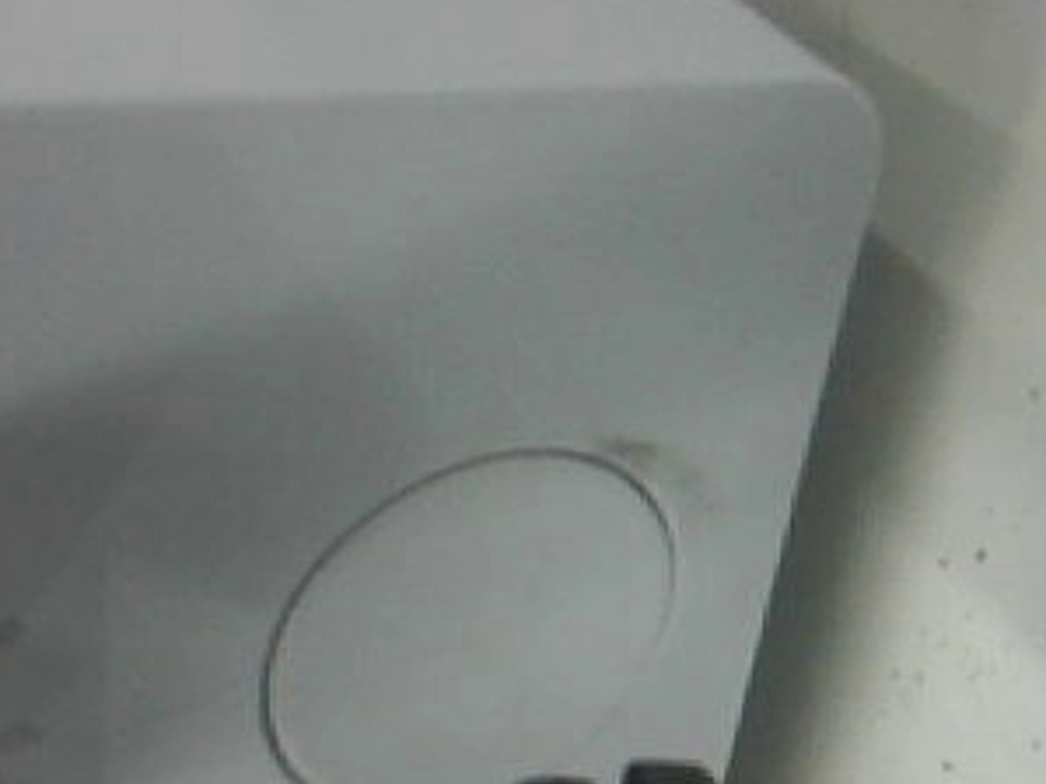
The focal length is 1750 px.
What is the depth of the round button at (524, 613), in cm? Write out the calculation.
Physical span: about 3.5 cm
Edge pixels: (262, 706), (678, 559)
Span in the image = sqrt((678 - 262)^2 + (706 - 559)^2) = 441 px
Distance = focal length * physical span / span in the image = 1750 * 3.5 / 441 = 13.9 cm
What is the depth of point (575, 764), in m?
0.15
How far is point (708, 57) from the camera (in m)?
0.13
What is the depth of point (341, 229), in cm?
11.2
